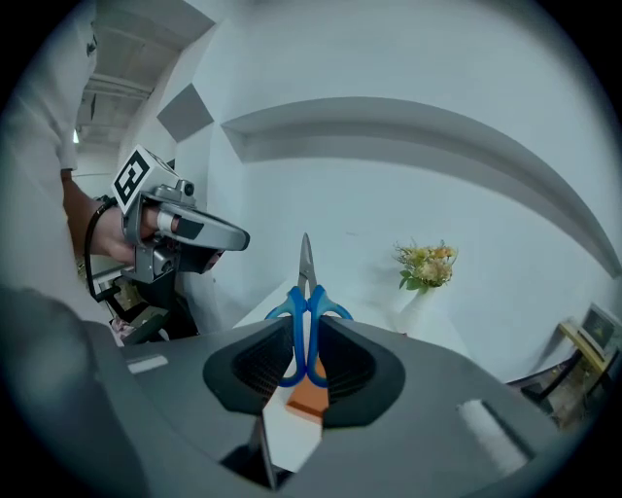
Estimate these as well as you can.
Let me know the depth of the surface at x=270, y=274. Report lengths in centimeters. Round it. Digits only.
76
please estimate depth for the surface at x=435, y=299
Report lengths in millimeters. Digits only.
498
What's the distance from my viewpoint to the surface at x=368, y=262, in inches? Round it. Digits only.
22
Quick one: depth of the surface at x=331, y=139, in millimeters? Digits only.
506
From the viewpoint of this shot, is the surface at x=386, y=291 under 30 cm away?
No
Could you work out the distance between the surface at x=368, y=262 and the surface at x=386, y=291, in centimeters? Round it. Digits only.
15
